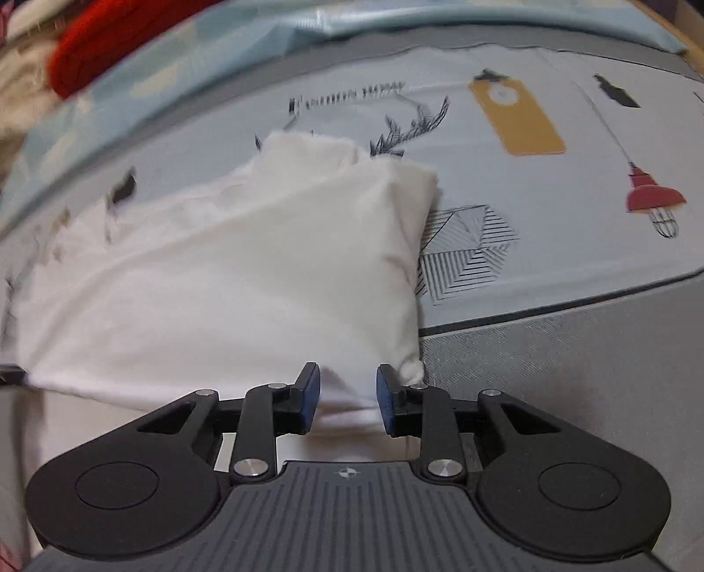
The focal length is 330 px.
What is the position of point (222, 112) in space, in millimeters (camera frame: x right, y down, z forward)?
(-159, -229, 340)

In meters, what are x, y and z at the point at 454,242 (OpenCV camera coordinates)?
(0.067, -0.036, 0.204)

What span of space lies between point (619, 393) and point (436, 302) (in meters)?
0.132

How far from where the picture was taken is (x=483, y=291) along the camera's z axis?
187 millimetres

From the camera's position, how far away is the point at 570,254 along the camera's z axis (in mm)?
182

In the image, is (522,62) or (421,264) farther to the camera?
(522,62)

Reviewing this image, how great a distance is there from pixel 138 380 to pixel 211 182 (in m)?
0.194

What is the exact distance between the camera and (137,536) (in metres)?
0.034

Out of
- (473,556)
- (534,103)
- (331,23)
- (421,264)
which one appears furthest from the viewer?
(331,23)

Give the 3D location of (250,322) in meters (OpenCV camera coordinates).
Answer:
(-0.054, 0.013, 0.172)

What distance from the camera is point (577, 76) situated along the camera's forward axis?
247mm

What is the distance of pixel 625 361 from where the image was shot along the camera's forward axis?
0.147m

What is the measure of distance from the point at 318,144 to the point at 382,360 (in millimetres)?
172

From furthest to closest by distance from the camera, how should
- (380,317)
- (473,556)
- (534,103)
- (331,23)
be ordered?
(331,23)
(534,103)
(380,317)
(473,556)

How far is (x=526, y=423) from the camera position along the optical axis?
0.076 m

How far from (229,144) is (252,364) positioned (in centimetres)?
25.3

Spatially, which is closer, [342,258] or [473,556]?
[473,556]

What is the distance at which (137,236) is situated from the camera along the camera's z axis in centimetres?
27.1

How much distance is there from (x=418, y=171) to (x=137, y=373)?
0.786 feet

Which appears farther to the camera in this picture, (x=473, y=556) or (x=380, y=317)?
(x=380, y=317)

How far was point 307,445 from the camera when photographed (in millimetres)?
152

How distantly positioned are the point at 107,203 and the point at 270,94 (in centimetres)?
25.1

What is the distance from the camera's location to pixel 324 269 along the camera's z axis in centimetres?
17.0
